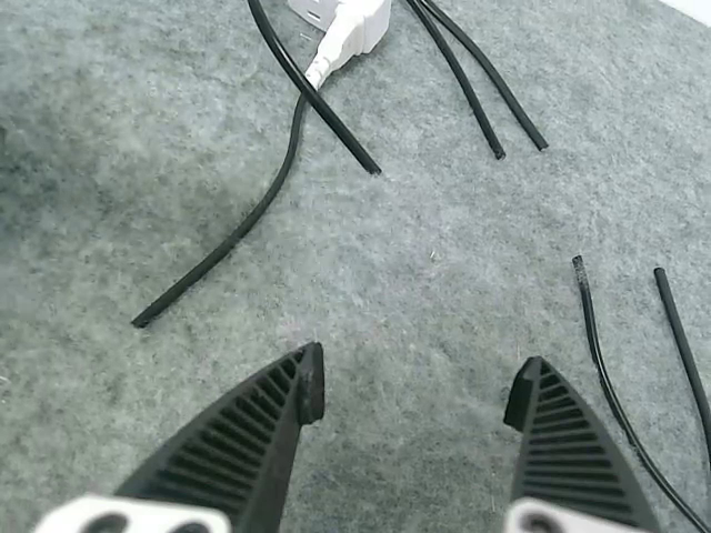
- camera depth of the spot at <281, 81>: 21.4 cm.
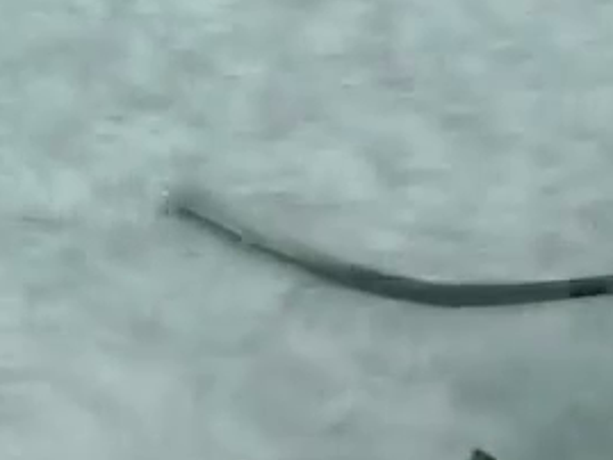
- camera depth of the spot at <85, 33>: 20.3 cm.
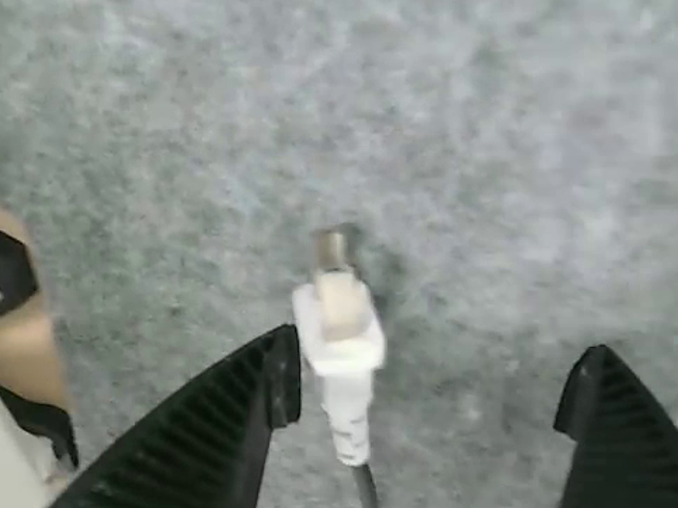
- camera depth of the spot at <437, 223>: 11.8 cm.
